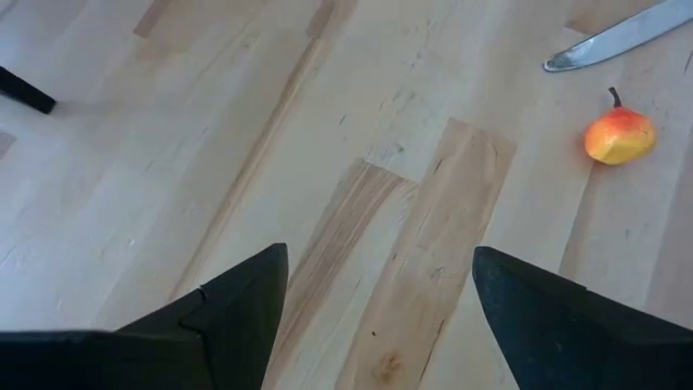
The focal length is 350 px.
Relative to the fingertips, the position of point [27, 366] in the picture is lower.
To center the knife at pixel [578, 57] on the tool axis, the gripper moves 13 cm to the right and 6 cm up.
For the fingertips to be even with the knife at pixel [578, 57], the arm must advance 14 cm.
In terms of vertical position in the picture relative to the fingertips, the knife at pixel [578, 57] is further up.
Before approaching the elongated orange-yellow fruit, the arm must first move 13 cm to the right and 3 cm up.
